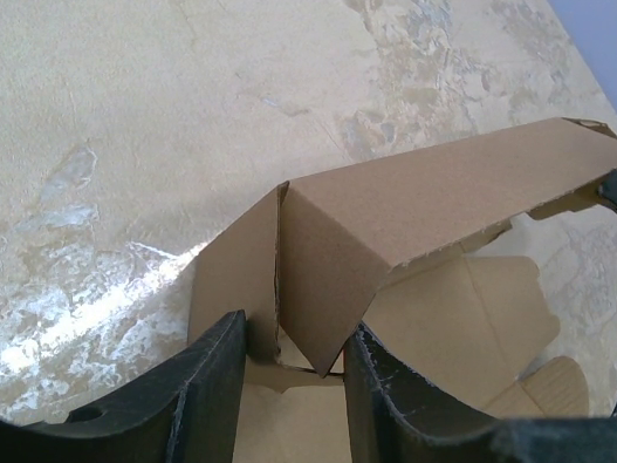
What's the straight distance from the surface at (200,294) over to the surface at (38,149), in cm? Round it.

10cm.

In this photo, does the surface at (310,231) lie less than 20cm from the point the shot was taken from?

Yes.

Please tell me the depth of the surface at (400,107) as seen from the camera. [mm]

330mm.

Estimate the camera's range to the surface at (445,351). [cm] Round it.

27cm.

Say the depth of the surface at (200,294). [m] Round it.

0.20m.

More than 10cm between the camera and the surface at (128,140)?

Yes.

